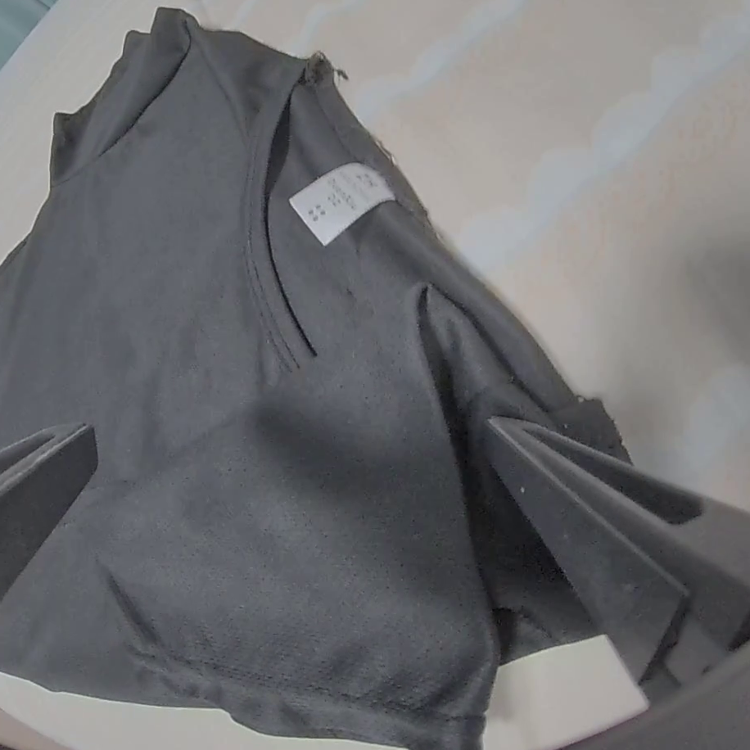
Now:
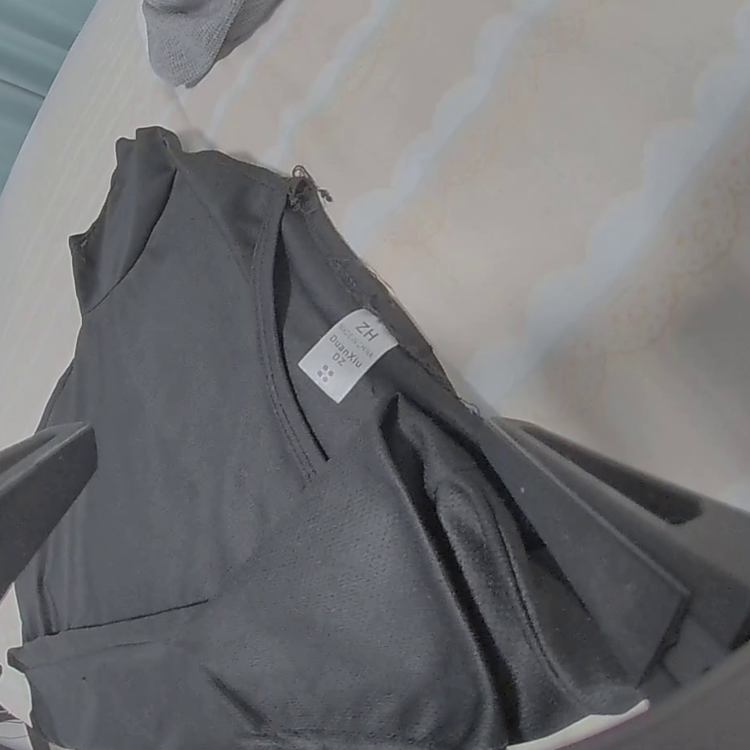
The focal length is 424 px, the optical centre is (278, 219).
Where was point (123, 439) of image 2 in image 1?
[65, 307]
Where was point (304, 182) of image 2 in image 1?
[322, 63]
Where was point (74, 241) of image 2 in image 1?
[59, 119]
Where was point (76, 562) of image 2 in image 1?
out of view
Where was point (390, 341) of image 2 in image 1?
[388, 193]
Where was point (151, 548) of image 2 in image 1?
[69, 421]
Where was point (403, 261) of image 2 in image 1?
[409, 134]
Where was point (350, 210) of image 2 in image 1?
[364, 88]
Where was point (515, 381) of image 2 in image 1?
[511, 245]
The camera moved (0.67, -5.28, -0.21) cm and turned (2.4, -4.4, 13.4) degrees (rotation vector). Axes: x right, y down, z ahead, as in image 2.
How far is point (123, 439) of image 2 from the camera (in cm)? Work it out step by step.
In image 1: (65, 307)
Lens distortion: too large to triangulate
Depth: about 25.2 cm
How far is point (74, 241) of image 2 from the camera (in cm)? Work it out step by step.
In image 1: (59, 119)
Lens distortion: too large to triangulate
Depth: about 37.9 cm
